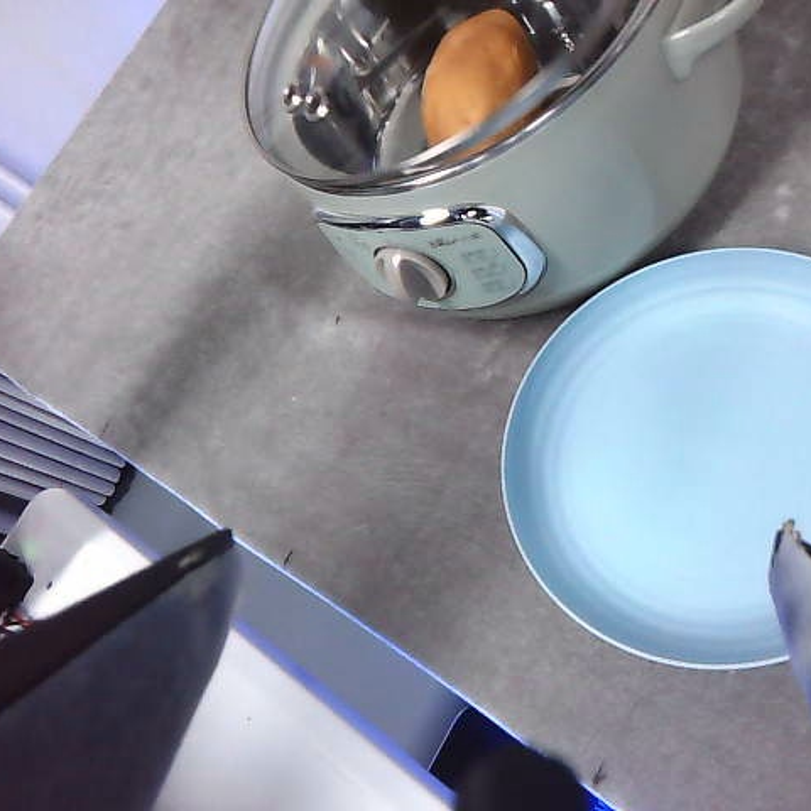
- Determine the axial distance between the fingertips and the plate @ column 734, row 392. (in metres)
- 0.231 m along the approach axis.
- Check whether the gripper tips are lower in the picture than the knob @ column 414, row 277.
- Yes.
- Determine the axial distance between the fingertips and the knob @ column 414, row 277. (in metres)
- 0.260 m along the approach axis.
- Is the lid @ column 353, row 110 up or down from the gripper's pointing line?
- To aim directly at the lid @ column 353, row 110, the end effector must shift, in its own frame, up.
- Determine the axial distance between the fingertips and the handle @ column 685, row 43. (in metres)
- 0.238 m along the approach axis.
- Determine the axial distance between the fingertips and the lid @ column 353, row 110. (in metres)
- 0.383 m along the approach axis.
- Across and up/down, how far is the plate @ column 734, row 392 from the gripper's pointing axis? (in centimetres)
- Go 11.0 cm to the right and 5.7 cm down.
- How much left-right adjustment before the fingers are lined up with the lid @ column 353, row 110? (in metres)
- That's 0.093 m to the left.
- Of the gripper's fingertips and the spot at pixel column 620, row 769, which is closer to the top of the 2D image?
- The gripper's fingertips are nearer the top of the 2D image than the spot at pixel column 620, row 769.
